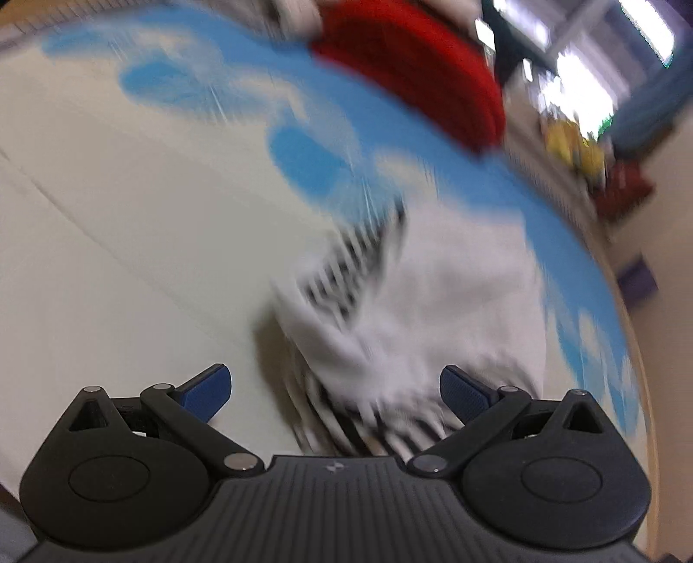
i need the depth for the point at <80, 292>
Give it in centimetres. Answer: Around 19 cm.
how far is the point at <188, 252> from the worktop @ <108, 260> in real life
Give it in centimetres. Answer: That's roughly 7 cm.
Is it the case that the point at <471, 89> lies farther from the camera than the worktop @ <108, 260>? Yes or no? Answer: Yes
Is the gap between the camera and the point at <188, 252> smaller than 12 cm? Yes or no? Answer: No
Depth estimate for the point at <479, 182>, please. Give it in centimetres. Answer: About 71 cm.
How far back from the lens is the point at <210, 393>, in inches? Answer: 5 in.
